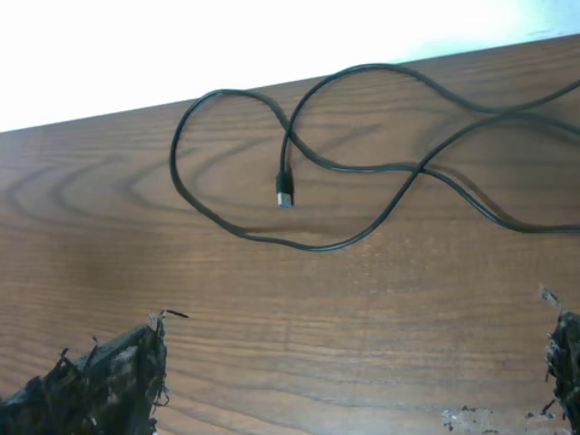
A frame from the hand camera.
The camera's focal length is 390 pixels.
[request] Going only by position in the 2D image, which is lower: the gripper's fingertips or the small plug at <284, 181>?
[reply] The gripper's fingertips.
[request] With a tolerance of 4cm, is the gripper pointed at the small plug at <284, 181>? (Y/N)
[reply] N.
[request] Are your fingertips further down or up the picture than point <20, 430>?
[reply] Up.
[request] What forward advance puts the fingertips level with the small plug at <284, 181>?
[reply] 27.7cm.
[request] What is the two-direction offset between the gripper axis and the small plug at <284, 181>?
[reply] Left by 5.8cm, down by 5.3cm.
